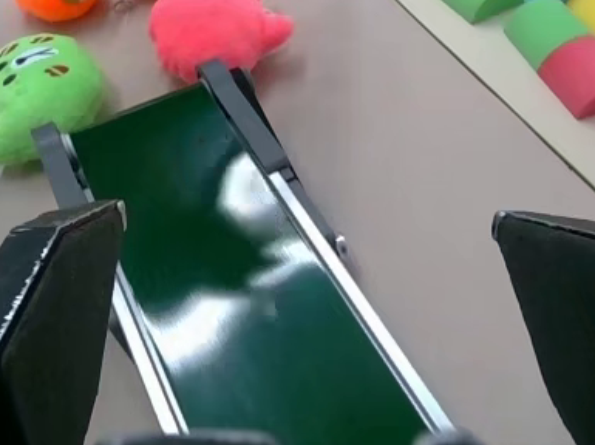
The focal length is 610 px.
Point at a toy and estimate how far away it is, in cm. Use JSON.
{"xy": [210, 17], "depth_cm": 41.7}
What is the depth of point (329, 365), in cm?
24.6
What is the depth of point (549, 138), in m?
0.387
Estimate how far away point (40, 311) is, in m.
0.065
